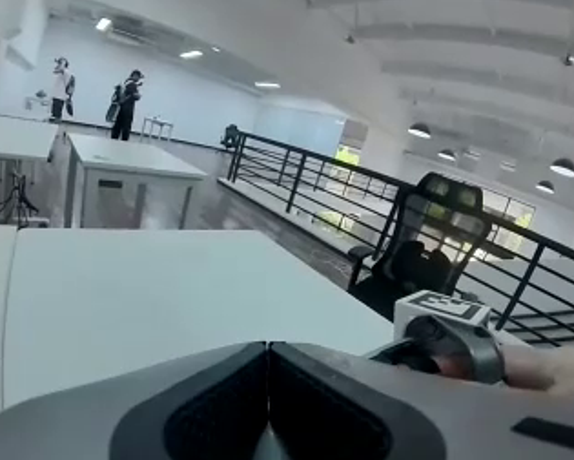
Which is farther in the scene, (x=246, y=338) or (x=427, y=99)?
(x=427, y=99)

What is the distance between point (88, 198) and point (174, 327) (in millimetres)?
897

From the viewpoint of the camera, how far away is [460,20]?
3.211m

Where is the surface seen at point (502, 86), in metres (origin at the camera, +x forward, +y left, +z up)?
(4.056, -4.008, 2.540)

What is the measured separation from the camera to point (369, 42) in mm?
4621

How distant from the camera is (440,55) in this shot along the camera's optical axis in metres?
4.265

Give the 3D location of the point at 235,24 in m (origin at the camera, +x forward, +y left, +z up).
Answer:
(3.295, 0.683, 2.918)

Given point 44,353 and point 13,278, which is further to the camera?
point 13,278

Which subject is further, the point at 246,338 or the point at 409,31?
the point at 409,31

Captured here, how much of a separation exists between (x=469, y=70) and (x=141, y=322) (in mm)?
6263

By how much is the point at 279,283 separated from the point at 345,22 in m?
5.510

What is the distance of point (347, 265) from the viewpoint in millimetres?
2937

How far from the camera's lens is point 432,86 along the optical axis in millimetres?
5114

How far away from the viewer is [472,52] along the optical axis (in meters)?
3.715

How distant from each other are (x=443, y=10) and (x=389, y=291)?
4.206 metres

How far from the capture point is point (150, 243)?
1.716 ft

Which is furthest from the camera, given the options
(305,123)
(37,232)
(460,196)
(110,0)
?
(305,123)

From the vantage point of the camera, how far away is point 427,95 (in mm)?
5314

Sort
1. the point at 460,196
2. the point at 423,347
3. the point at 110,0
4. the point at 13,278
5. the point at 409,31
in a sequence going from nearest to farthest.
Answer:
1. the point at 423,347
2. the point at 13,278
3. the point at 460,196
4. the point at 110,0
5. the point at 409,31

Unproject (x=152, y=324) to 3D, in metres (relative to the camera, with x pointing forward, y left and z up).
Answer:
(0.339, 0.179, -0.129)

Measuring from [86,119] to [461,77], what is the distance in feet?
24.003

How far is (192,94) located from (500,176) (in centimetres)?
654.1

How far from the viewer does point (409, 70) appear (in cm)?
492.9
